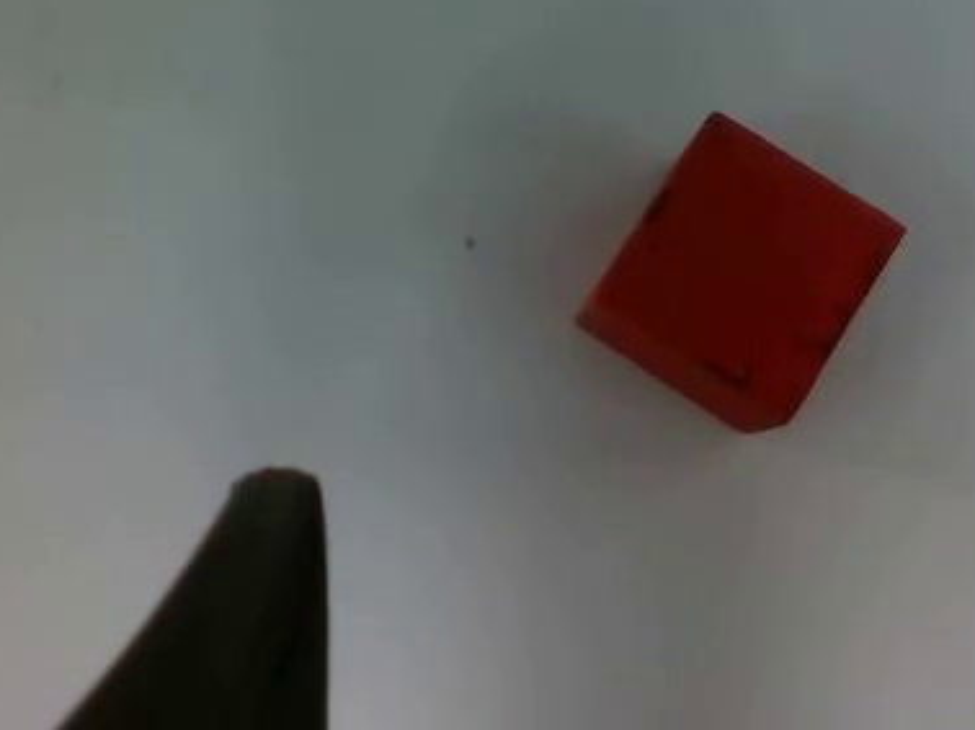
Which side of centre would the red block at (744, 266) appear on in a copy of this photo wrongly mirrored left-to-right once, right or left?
left
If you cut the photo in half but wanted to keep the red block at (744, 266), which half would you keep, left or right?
right
